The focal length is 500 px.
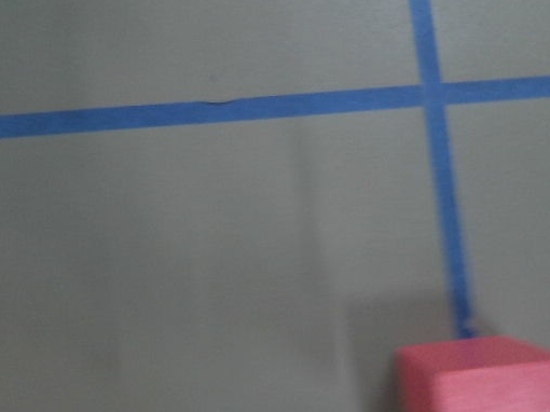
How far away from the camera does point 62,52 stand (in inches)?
8.73

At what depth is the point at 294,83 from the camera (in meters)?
0.222

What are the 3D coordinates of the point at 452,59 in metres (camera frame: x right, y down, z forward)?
(0.079, -0.065, 0.223)

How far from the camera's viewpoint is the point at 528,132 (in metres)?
0.221

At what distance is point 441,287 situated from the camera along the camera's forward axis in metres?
0.215

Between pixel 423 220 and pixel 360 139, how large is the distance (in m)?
0.045

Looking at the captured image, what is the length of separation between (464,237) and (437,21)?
0.098 m

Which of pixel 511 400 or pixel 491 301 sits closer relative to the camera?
pixel 511 400

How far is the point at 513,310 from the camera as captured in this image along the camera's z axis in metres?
0.215

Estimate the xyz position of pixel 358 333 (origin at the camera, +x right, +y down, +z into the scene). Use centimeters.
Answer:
(3.6, 5.5, 21.4)

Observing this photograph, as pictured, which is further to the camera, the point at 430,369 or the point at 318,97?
the point at 318,97

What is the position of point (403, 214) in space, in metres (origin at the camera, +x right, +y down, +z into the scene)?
(0.057, 0.004, 0.218)

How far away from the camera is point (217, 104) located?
0.725ft

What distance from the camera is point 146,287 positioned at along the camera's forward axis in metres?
0.215

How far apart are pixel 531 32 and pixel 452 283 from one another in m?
0.119

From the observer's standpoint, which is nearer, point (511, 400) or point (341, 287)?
point (511, 400)

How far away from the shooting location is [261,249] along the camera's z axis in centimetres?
21.6

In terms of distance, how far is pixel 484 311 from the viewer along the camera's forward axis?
215 millimetres

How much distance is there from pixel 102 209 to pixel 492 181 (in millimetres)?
170

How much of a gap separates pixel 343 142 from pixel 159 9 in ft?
0.326

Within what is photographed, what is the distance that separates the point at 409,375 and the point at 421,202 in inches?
2.91
